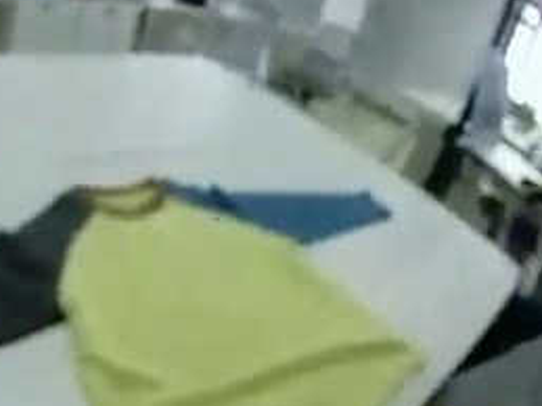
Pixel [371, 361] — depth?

47.5 cm

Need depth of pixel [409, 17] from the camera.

466.1 cm

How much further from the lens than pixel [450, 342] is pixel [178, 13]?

220.0 cm

